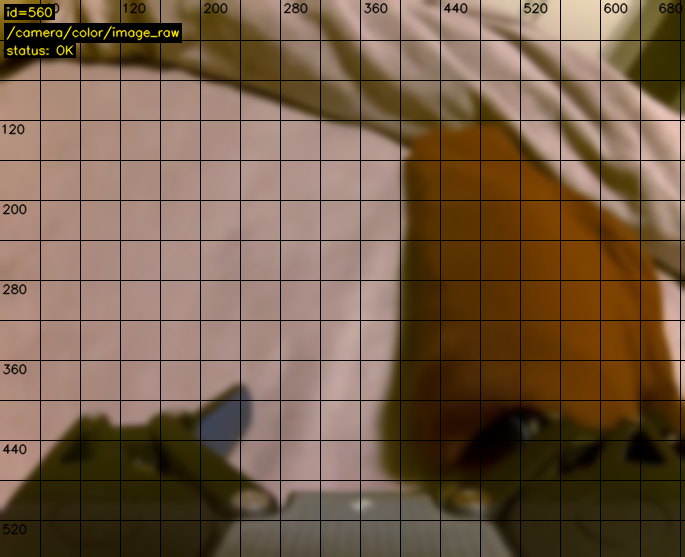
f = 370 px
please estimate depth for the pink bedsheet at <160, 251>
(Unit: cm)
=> 18.8
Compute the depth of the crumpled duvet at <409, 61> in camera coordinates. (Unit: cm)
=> 28.5
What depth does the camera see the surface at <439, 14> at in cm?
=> 30.5
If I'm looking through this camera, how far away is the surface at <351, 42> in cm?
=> 28.0
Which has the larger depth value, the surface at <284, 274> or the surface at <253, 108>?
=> surface at <253, 108>
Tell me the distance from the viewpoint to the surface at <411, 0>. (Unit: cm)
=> 31.0
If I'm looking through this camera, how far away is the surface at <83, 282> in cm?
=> 16.1
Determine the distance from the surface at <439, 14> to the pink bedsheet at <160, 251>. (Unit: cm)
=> 34.4
